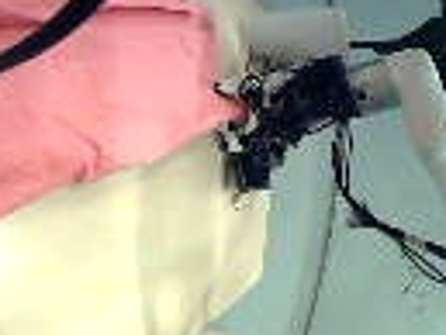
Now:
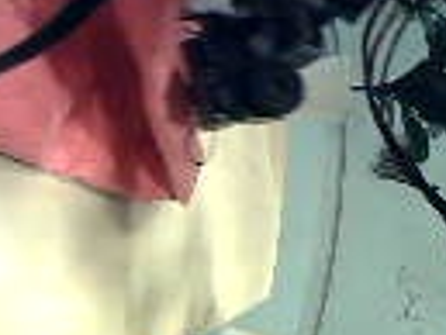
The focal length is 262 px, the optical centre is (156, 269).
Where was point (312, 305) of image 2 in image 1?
[309, 276]
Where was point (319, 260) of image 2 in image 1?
[315, 229]
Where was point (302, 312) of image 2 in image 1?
[298, 283]
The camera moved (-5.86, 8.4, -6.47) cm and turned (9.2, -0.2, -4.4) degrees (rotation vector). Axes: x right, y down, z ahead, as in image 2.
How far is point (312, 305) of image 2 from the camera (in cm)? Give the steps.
Same point in image 1: (309, 276)
Lens distortion: too large to triangulate
Depth by eye ≈ 113.3 cm
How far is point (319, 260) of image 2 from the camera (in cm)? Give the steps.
Same point in image 1: (315, 229)
Lens distortion: too large to triangulate
Depth by eye ≈ 108.7 cm
